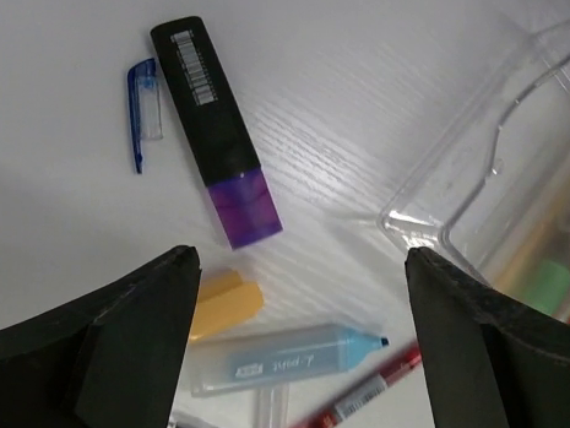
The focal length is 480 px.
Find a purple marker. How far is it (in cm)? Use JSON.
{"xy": [215, 129], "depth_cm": 21.1}
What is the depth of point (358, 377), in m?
0.257
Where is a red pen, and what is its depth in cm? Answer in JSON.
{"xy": [356, 397], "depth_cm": 25.1}
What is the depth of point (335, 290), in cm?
25.0
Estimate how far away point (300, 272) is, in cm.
24.3
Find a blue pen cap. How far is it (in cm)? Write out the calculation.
Location: (141, 112)
Edge pixels: (129, 116), (161, 114)
Size in the image = sqrt((161 - 129)**2 + (116 - 114)**2) = 32 px
Actual size ~ 1.4 cm
Distance from the camera = focal length * actual size / size in the image = 480 * 1.4 / 32 = 21.0 cm
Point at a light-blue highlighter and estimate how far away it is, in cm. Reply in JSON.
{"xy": [287, 358], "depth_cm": 23.0}
